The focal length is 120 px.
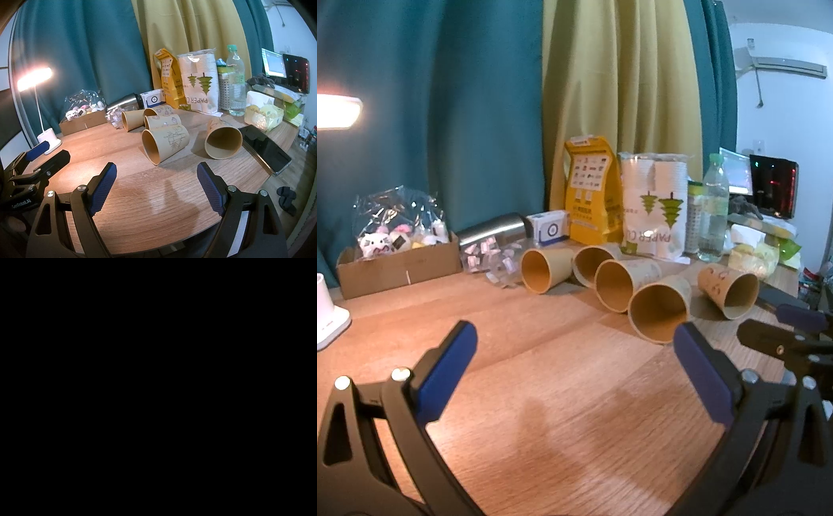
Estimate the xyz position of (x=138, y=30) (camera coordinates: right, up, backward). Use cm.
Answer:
(-9.6, 50.6, -46.1)

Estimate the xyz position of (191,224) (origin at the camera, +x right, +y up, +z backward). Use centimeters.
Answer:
(4.6, -12.5, -12.2)

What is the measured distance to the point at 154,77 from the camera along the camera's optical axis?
0.571 metres

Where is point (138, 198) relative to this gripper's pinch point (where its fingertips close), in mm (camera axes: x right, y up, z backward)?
(-31, -75, -48)

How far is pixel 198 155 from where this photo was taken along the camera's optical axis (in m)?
0.241

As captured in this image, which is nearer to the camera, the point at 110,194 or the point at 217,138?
the point at 110,194

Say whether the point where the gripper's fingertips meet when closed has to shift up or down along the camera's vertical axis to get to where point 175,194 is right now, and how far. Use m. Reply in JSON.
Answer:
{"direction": "down", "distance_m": 0.065}

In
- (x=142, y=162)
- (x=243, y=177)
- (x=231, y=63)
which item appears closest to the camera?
(x=243, y=177)

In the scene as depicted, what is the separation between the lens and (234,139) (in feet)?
0.700

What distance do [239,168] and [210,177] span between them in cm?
14.6

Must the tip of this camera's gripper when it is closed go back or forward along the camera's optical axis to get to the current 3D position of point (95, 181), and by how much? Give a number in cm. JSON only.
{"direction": "back", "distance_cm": 4.8}

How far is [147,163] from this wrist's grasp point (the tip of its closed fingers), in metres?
0.131

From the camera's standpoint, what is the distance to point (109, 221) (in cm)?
13.9

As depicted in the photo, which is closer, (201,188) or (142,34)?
(201,188)

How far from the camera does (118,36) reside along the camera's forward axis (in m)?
0.423

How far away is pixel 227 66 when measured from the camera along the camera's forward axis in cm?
29.9

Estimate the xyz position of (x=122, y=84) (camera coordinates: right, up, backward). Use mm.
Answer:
(-167, 223, -551)

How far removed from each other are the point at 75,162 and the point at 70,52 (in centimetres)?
54.4

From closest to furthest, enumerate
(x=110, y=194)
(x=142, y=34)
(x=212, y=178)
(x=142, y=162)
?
1. (x=212, y=178)
2. (x=110, y=194)
3. (x=142, y=162)
4. (x=142, y=34)

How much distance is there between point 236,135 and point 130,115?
0.978 feet

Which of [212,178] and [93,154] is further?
[93,154]

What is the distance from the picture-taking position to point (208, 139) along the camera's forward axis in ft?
0.838

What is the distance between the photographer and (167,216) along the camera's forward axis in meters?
0.141

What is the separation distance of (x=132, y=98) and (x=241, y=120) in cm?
45.0

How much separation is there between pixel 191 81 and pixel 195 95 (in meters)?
0.052

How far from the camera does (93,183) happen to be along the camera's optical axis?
7.9 cm

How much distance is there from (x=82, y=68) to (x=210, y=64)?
586mm
